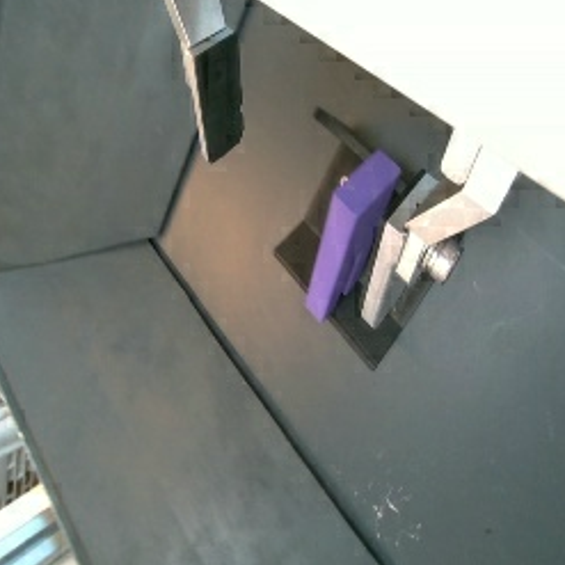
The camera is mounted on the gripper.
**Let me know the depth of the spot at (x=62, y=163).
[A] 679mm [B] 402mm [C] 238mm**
[B]

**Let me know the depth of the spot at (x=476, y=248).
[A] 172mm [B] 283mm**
[B]

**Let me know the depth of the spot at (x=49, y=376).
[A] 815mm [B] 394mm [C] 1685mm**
[B]

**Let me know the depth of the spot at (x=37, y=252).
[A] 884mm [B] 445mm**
[B]

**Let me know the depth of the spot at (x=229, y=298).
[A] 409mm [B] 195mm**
[A]

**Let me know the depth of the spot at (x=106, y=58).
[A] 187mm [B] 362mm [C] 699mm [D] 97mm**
[B]

